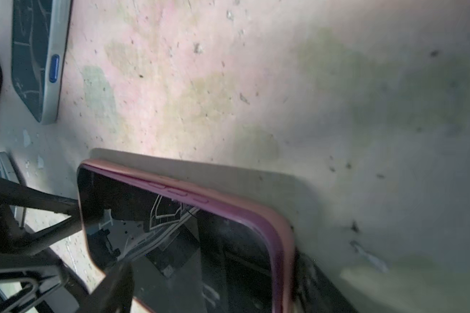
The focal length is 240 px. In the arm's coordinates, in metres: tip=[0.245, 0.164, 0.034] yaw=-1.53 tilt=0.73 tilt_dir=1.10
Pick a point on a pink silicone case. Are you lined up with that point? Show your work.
Pink silicone case: pixel (235, 208)
Spot straight below the gripper: (224, 252)
Gap right in the image: about 0.005 m
Gap up in the image: about 0.020 m
Image right, in the arm's axes = (cos(yaw), sin(yaw)) = (cos(-1.53), sin(-1.53)) = (0.041, -0.999)
Image up, in the arm's axes = (-sin(yaw), cos(yaw)) = (0.999, 0.041)
Move = gap right * image right + gap up * image up = 0.005 * (0.041, -0.999) + 0.020 * (0.999, 0.041) = (0.020, -0.004) m
Target = tip + move = (0.245, 0.164) + (0.020, -0.004) = (0.265, 0.160) m
Length of the move = sqrt(0.020^2 + (-0.004)^2) = 0.02040 m
Lined up (within 0.02 m)? 0.02040 >= 0.02, so no
